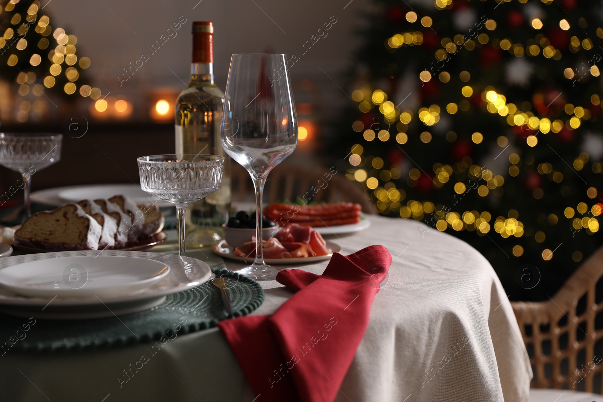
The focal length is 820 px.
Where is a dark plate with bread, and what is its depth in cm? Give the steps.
Location: (93, 226)
Edge pixels: (14, 234), (164, 220)
Span in pixels = √((164 - 14)² + (234 - 220)²) = 151 px
Physical span ≈ 17.7 cm
Distance from the camera = focal length × physical span / span in pixels = 820 × 17.7 / 151 = 96.1 cm
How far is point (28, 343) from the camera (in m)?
0.733
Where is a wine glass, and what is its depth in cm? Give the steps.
Location: (258, 128)
Edge pixels: (258, 54), (260, 278)
Span in pixels = √((260 - 258)² + (278 - 54)²) = 224 px
Physical span ≈ 24.6 cm
Distance from the camera = focal length × physical span / span in pixels = 820 × 24.6 / 224 = 90.1 cm
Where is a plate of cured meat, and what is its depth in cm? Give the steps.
Location: (283, 246)
Edge pixels: (214, 251), (338, 245)
Span in pixels = √((338 - 214)² + (251 - 245)²) = 124 px
Physical span ≈ 15.0 cm
Distance from the camera = focal length × physical span / span in pixels = 820 × 15.0 / 124 = 99.2 cm
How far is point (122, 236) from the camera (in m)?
0.988
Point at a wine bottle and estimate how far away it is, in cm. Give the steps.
Location: (202, 136)
Edge pixels: (197, 21), (208, 245)
Span in pixels = √((208 - 197)² + (245 - 21)²) = 224 px
Physical span ≈ 28.6 cm
Distance from the camera = focal length × physical span / span in pixels = 820 × 28.6 / 224 = 104.7 cm
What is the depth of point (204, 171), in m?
0.895
